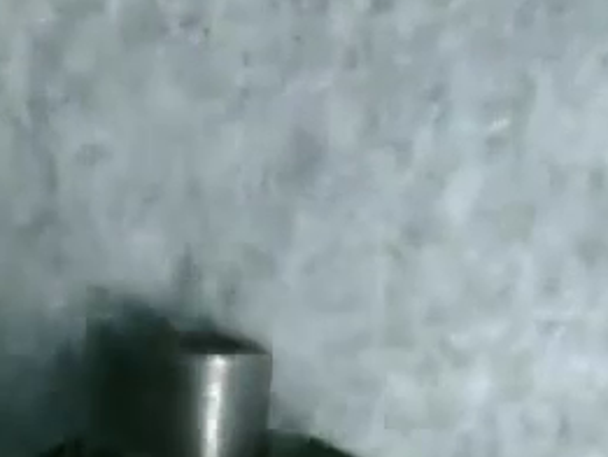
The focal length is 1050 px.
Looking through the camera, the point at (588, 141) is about 5 inches away.
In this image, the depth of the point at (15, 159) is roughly 5 inches.
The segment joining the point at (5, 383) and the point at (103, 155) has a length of 1 inch.
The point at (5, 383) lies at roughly 5 inches from the camera.
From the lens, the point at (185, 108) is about 5 inches away.
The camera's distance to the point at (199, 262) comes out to 5 inches.
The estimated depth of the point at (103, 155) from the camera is 5 inches.
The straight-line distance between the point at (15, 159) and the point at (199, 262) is 1 inch.
